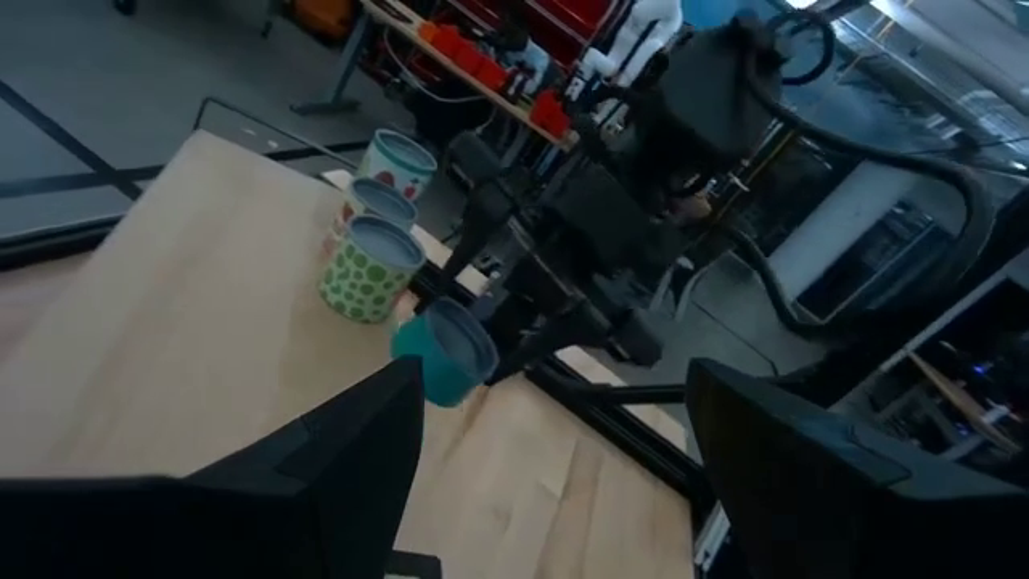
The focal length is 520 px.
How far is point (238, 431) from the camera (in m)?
0.28
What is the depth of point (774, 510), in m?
0.08
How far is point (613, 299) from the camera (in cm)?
31.9
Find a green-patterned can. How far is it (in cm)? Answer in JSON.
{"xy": [377, 262], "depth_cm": 37.4}
